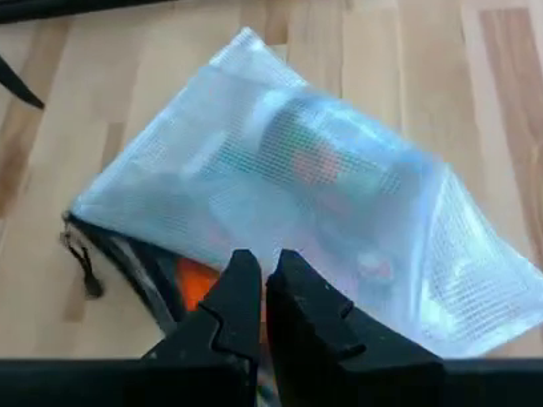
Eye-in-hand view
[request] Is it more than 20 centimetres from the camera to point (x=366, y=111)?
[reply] yes
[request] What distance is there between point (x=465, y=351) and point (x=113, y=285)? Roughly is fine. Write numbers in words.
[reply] twenty-four centimetres
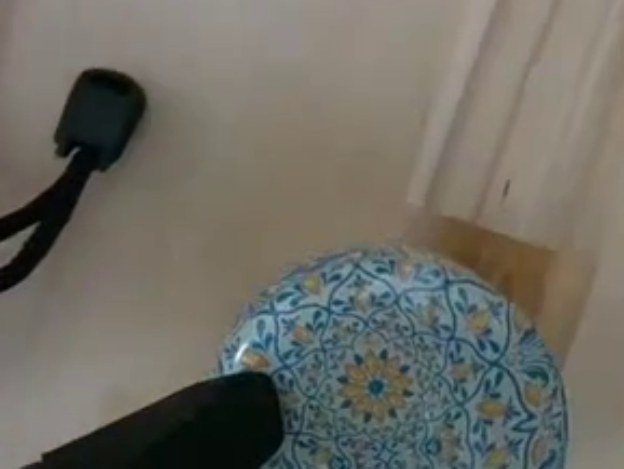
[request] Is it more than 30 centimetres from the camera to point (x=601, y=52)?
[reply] no
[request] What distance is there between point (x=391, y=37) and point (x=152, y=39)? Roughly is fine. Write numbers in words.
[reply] four centimetres
